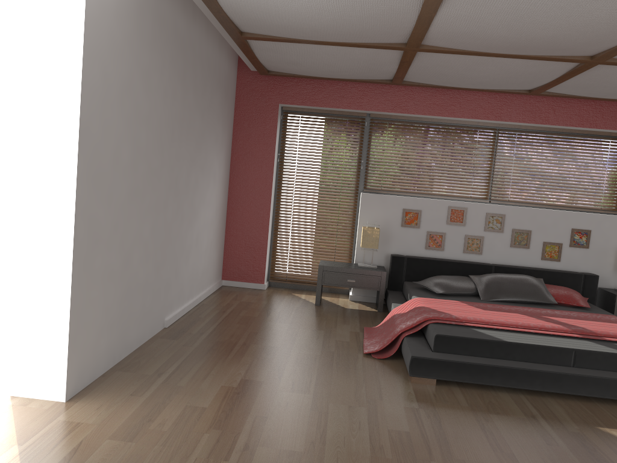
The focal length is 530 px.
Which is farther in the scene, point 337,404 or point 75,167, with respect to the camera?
point 337,404

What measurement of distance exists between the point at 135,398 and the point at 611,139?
218 inches

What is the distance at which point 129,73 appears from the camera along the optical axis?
319cm

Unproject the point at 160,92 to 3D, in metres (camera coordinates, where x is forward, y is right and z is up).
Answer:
(3.71, -1.03, 0.97)

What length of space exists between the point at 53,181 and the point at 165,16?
5.26ft

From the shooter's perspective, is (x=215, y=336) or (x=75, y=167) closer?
(x=75, y=167)

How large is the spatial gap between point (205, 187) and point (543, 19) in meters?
3.18

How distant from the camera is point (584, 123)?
572cm

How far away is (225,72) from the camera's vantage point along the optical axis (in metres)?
5.42

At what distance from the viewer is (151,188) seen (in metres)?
3.71

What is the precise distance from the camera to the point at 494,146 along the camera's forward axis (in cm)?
597

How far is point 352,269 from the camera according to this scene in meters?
5.49

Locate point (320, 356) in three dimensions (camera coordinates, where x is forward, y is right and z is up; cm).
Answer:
(390, 9, -91)

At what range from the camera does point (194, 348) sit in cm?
384

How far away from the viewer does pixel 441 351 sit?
3.62 m

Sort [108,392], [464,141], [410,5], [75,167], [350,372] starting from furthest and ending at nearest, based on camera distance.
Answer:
[464,141] → [350,372] → [410,5] → [108,392] → [75,167]

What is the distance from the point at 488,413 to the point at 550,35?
7.83ft

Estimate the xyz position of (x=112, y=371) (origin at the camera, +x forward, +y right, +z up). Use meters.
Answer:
(3.27, -1.20, -0.85)

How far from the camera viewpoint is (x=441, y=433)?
2816 millimetres

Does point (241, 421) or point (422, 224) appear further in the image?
point (422, 224)

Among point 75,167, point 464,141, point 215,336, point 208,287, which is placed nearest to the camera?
point 75,167

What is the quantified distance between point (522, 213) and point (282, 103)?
286 cm

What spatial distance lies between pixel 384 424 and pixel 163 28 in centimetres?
290
